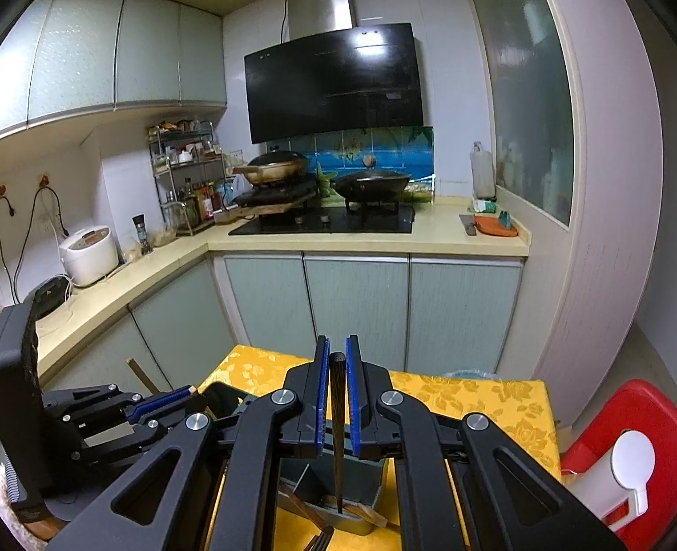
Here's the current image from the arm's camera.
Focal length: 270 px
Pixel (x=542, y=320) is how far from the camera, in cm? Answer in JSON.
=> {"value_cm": 58}
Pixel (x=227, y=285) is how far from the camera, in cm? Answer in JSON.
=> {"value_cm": 112}
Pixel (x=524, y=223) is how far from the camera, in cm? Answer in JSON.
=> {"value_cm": 73}
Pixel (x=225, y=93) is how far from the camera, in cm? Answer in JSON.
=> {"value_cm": 125}
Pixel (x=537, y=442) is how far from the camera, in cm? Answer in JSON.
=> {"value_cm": 28}
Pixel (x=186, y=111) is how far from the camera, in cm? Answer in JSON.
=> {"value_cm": 108}
